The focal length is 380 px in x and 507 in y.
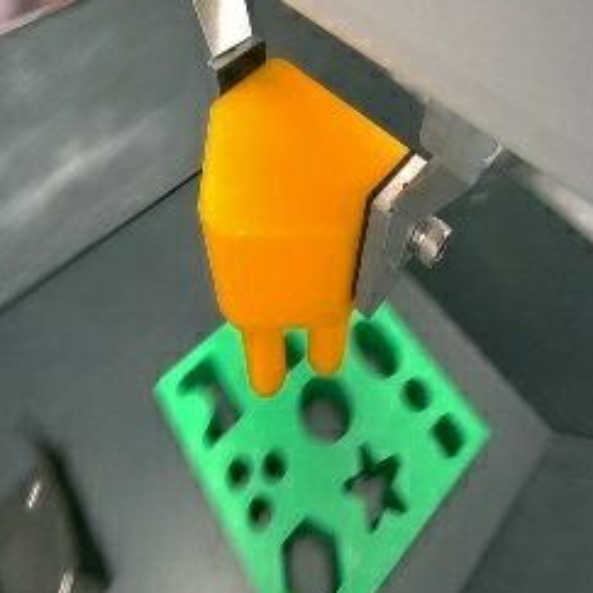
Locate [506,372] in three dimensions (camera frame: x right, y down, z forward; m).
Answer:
(0.238, 0.064, 0.436)

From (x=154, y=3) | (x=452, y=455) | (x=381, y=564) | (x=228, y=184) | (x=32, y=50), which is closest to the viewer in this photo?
(x=228, y=184)

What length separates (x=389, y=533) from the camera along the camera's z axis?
1.062ft

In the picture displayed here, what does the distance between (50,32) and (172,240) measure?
9.44 inches

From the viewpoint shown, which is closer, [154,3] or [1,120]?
[1,120]

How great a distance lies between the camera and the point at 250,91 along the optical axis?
0.451ft

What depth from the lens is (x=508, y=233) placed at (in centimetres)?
37.8

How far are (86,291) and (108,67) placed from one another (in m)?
0.23

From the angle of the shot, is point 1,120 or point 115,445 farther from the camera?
point 1,120

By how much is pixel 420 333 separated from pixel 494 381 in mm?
89

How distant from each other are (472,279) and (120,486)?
407mm

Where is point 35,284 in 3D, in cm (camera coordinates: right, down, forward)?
(-32.6, -1.1, 46.1)

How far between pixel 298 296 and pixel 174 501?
305mm

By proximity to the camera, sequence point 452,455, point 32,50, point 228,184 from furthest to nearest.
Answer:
point 32,50 → point 452,455 → point 228,184

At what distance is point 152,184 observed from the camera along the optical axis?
1.720 feet

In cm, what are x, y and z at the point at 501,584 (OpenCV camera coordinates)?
(17.9, 18.9, 33.7)

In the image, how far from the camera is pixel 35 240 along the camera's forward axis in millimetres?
459

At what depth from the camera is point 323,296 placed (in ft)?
0.45

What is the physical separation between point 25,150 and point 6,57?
8.1 cm

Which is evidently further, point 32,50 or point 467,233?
point 32,50

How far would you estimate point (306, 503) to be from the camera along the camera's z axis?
1.083ft

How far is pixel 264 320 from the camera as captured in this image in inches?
5.75

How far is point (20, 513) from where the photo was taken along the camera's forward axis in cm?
35.3
